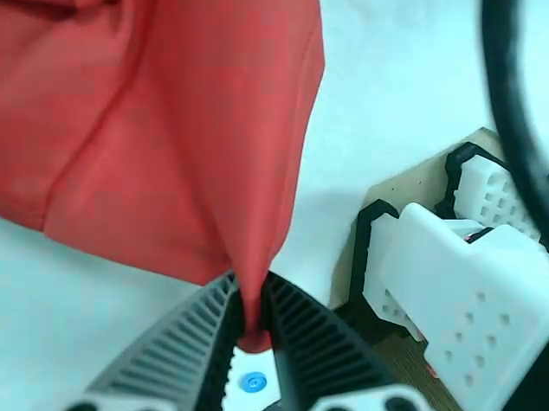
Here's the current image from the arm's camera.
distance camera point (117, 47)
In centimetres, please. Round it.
13 centimetres
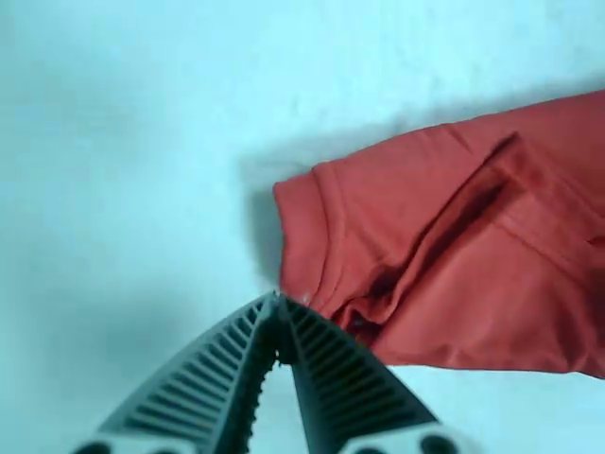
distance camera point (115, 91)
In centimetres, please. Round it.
18 centimetres
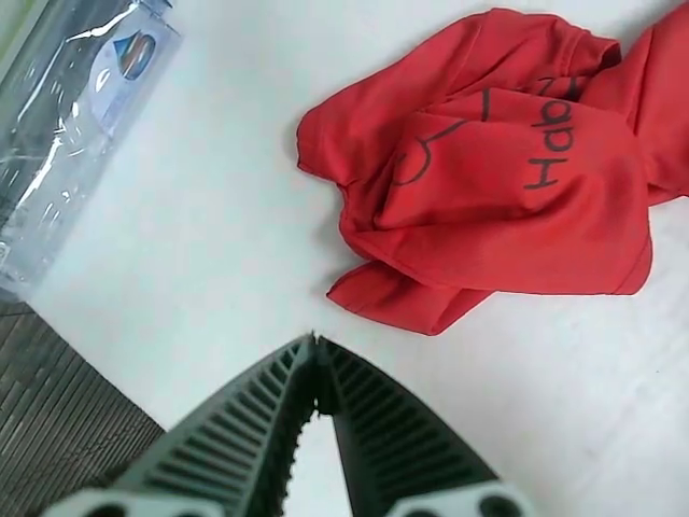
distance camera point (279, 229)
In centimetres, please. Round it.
30 centimetres
